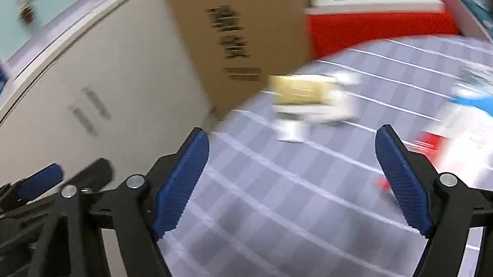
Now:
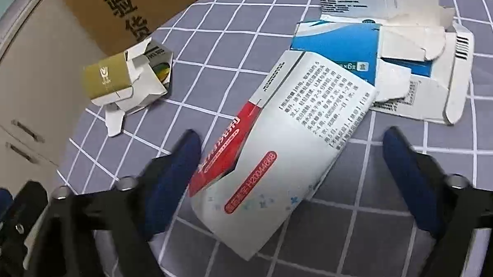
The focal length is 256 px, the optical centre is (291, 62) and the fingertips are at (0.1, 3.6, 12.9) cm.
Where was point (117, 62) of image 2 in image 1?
[317, 82]
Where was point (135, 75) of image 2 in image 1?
[334, 96]
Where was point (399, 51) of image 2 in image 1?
out of view
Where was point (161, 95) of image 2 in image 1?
[348, 118]
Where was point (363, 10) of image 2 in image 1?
[491, 86]
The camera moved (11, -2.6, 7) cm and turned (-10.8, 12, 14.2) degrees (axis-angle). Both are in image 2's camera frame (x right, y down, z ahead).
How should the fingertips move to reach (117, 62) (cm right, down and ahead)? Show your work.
Same point in image 1: (317, 82)
Lens distortion: too large to triangulate
Depth by eye: about 16.4 cm
Right of the camera: about -13.5 cm
Down from the camera: about 0.0 cm
From the fingertips = (right, down, depth) - fingertips = (-13.5, 0.0, 16.4) - (0.1, 3.6, 12.9) = (-13.6, -3.6, 3.5) cm
Is that point where the fingertips would close? no
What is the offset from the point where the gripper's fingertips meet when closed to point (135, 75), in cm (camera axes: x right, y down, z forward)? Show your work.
Same point in image 1: (334, 96)
Lens distortion: too large to triangulate
Depth by eye: about 16.5 cm
Right of the camera: about -11.7 cm
Down from the camera: about 1.0 cm
From the fingertips = (right, down, depth) - fingertips = (-11.7, 1.0, 16.5) - (0.1, 3.6, 12.9) = (-11.8, -2.6, 3.6) cm
Is that point where the fingertips would close? no
